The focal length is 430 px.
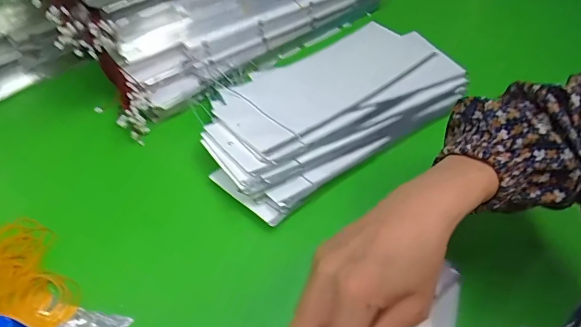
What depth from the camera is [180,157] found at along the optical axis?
540 millimetres

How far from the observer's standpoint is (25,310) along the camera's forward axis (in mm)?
365

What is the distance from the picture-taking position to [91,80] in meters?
0.519

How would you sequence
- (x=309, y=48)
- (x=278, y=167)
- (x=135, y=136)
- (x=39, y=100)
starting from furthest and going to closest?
(x=309, y=48) → (x=39, y=100) → (x=135, y=136) → (x=278, y=167)

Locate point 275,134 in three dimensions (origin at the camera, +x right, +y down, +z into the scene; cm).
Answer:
(-1.6, -3.1, 45.4)

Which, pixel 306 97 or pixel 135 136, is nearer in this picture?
pixel 135 136

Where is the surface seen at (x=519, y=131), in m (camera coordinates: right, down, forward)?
(0.153, -0.021, 0.287)

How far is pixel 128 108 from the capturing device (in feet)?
1.541

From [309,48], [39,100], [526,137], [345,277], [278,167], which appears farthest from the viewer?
[309,48]

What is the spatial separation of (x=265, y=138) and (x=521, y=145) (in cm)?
24.2

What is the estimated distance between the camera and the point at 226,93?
493 millimetres

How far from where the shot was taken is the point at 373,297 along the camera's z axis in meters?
0.226

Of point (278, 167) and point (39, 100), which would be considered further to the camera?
point (39, 100)

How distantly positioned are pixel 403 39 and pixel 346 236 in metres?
0.386

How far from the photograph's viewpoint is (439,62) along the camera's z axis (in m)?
0.526

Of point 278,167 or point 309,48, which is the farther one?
point 309,48

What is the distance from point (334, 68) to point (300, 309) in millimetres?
391

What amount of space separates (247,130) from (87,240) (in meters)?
0.301

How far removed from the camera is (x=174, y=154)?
53.9 centimetres

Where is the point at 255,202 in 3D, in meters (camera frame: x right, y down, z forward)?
(-0.035, 0.039, 0.430)

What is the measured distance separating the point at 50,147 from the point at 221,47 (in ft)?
0.850

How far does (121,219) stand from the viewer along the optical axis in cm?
58.2

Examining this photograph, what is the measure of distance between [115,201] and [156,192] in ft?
0.192
